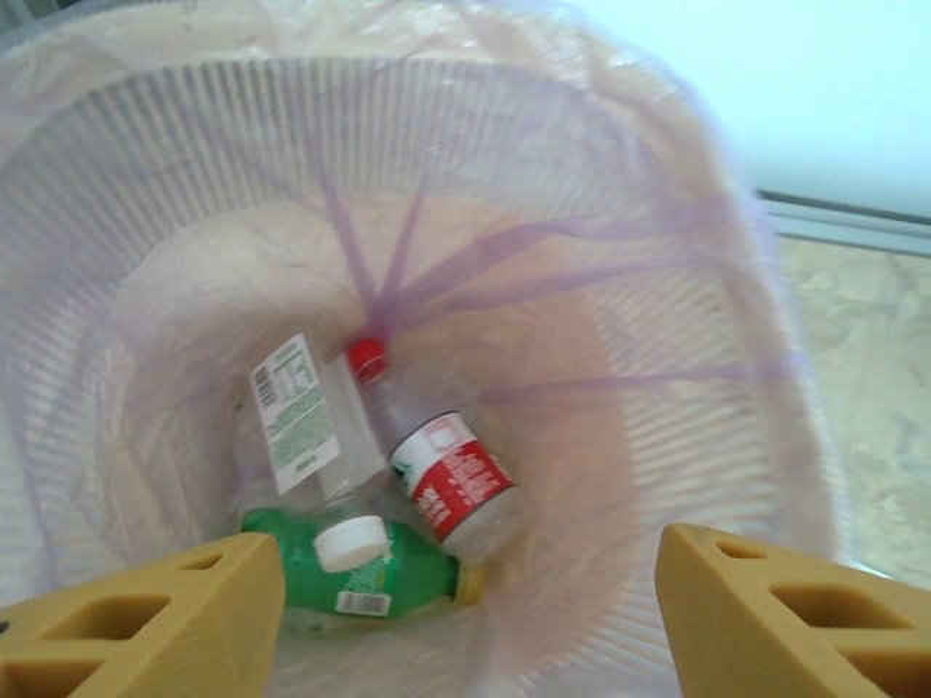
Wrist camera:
If the left and right halves of the photo were swapped, would the part of the bin located at (147, 191) end up in the left half? Answer: no
Suppose the bin located at (147, 191) gets flicked horizontally so it leaves the picture as soon as possible. Does it go right or left? Answer: left
